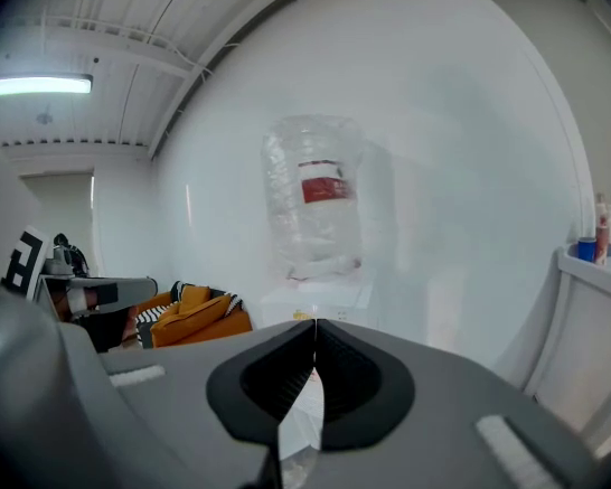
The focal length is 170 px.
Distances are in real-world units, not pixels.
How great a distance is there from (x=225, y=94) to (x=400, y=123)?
1.57m

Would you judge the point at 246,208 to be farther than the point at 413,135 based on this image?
Yes

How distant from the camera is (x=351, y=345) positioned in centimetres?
7.4

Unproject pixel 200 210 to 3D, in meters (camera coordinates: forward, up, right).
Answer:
(1.486, 0.315, -1.007)

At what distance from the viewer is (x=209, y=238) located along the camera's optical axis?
1.43m

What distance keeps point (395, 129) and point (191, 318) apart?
4.984ft

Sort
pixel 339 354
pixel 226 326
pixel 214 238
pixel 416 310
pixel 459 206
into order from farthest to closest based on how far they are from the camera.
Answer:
pixel 214 238 > pixel 226 326 > pixel 416 310 > pixel 459 206 > pixel 339 354

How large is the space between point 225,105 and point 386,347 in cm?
184.7

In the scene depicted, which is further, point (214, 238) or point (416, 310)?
point (214, 238)

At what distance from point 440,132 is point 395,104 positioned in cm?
22.6

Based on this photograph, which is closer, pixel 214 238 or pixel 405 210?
pixel 405 210

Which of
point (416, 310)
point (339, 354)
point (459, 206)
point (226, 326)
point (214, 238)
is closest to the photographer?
point (339, 354)

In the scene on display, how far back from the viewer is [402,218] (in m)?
0.61

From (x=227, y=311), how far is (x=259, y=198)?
0.85 metres

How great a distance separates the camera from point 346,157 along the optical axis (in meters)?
0.48

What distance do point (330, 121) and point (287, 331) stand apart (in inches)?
23.35

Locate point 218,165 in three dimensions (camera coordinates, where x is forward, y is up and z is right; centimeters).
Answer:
(126.1, 65.4, -72.9)

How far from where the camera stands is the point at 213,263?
1.44 metres

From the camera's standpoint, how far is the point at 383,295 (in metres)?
0.69

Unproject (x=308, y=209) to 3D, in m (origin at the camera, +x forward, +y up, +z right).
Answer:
(0.494, 0.103, 0.008)

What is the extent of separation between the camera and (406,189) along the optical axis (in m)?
0.58

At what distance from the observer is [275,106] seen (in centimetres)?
87.7

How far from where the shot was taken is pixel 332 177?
466mm
